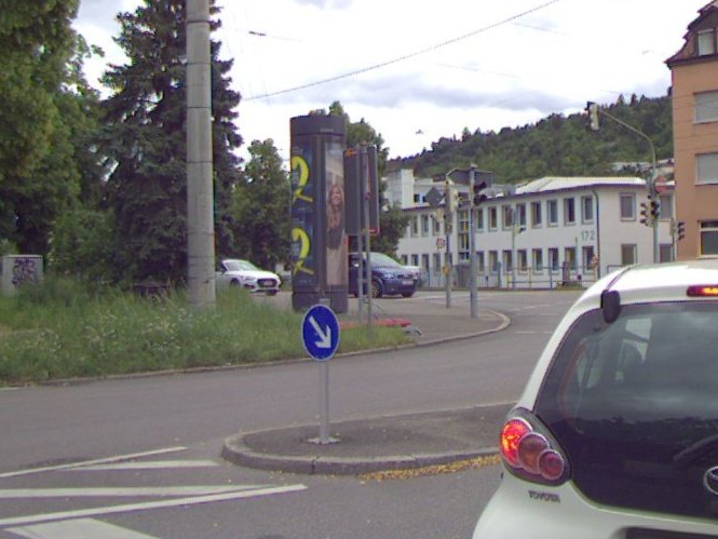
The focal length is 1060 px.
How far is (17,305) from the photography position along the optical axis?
91.8ft

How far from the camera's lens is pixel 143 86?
31.2 metres

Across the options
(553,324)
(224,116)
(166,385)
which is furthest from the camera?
(224,116)

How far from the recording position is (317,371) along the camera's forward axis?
45.4 feet

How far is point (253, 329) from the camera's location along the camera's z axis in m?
17.7

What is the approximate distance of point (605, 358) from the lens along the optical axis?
3830 mm

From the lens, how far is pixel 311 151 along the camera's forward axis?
87.1 feet

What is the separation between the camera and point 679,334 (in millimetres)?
3229

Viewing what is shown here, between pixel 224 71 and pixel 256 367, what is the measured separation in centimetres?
2037

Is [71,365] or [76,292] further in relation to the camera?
[76,292]

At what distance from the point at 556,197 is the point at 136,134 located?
48.6 metres

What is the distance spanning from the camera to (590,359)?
3.92 meters

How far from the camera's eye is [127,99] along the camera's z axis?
3290cm

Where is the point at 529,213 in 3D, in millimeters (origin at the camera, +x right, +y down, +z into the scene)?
(12578, -4031, 78227)

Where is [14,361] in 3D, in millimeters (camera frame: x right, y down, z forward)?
(-5036, 1286, 15652)

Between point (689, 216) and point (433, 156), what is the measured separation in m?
32.0

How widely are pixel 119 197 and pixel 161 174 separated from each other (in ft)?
4.63

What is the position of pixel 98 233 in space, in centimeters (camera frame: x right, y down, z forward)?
(-774, -102, 3161)

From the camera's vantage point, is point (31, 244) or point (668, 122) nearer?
point (31, 244)

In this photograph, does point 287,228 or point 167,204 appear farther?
point 167,204

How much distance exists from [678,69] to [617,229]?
1672cm

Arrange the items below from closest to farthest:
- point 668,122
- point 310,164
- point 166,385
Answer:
point 166,385
point 310,164
point 668,122

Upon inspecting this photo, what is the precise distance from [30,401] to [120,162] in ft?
70.9
